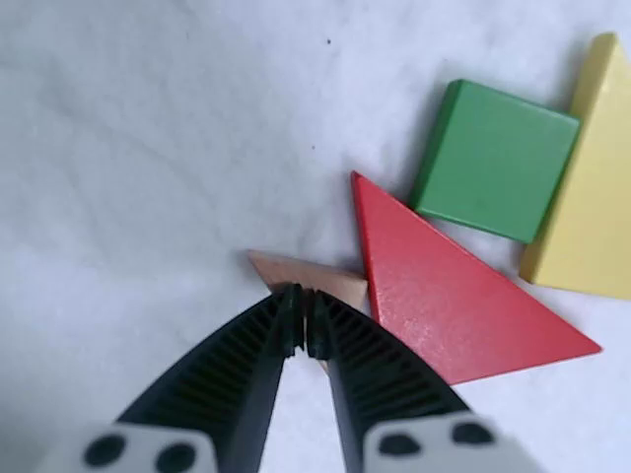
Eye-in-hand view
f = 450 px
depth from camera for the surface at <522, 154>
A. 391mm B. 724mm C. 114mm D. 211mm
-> C
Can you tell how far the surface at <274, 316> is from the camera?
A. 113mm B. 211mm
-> A
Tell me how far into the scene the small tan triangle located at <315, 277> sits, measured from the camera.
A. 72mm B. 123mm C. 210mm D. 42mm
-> B
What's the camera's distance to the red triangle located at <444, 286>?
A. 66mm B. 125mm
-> B
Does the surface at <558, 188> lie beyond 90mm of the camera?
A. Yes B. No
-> A
